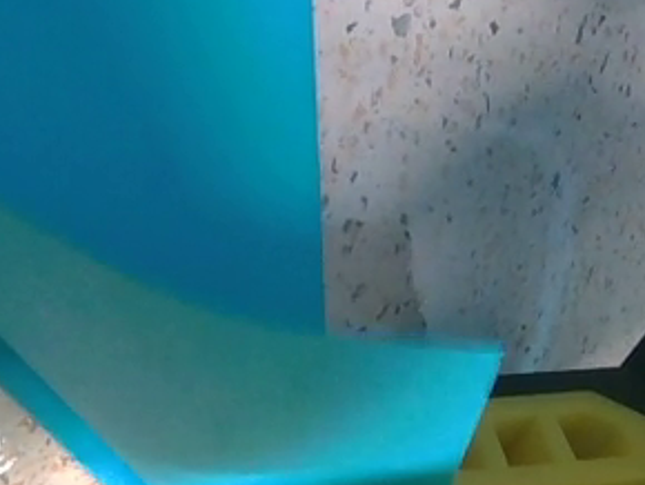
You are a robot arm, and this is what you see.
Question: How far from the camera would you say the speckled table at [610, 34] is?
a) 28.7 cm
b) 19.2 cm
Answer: b) 19.2 cm

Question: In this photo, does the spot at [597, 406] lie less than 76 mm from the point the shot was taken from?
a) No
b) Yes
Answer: a) No

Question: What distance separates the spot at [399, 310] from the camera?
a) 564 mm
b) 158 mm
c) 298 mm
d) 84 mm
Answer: b) 158 mm

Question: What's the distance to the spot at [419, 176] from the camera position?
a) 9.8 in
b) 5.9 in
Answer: b) 5.9 in

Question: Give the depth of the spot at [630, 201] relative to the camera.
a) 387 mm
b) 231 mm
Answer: b) 231 mm

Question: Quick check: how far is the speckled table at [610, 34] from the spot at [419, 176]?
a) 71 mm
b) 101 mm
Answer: a) 71 mm

